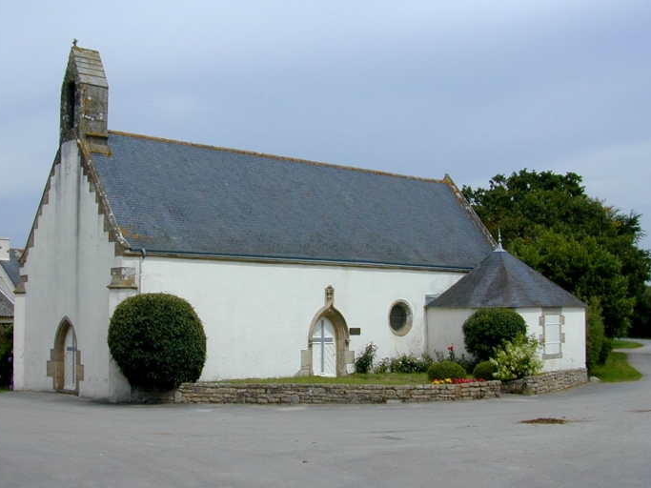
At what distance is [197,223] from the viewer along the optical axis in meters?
24.4

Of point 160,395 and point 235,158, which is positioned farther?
point 235,158

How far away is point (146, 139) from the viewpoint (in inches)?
1037

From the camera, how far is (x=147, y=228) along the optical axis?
22829mm

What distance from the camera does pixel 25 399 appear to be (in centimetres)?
2261

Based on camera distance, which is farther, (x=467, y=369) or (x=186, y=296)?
(x=467, y=369)

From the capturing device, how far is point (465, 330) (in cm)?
2719

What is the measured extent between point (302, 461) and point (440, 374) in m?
11.2

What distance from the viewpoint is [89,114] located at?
24.3m

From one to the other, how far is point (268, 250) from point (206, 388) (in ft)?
20.0

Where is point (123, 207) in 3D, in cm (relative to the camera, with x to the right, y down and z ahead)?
(-597, -108, 2296)

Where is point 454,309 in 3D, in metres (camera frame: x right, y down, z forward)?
(4.77, 2.42, 28.75)

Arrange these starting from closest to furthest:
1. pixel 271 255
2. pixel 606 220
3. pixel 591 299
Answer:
pixel 271 255
pixel 591 299
pixel 606 220

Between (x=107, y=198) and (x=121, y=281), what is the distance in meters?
2.73

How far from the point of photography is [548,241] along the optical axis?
3441 centimetres

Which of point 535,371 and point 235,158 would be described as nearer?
point 535,371

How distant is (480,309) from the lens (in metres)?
27.4

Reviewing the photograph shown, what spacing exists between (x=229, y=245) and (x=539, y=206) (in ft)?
92.4

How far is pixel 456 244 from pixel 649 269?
78.7 feet

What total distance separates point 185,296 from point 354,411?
6.78 meters

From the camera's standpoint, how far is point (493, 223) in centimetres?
4850

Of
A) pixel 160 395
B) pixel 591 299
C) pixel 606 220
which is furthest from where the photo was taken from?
pixel 606 220

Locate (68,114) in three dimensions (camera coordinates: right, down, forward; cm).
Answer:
(-829, -416, 2501)
